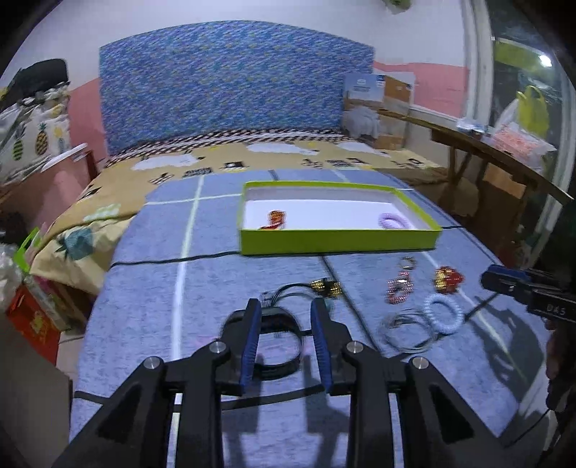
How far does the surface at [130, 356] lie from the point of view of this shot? 0.131 m
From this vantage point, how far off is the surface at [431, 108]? 1.030 m
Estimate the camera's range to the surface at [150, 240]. 0.257 m
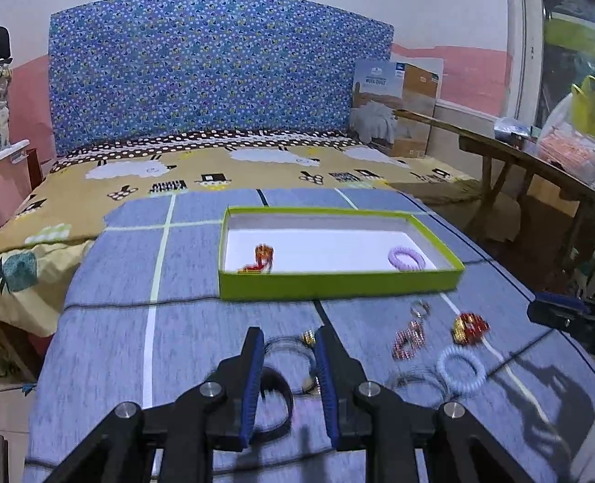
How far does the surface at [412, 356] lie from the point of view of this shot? 0.217 m
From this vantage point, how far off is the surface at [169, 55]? 1.054 m
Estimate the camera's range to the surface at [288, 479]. 0.122 m
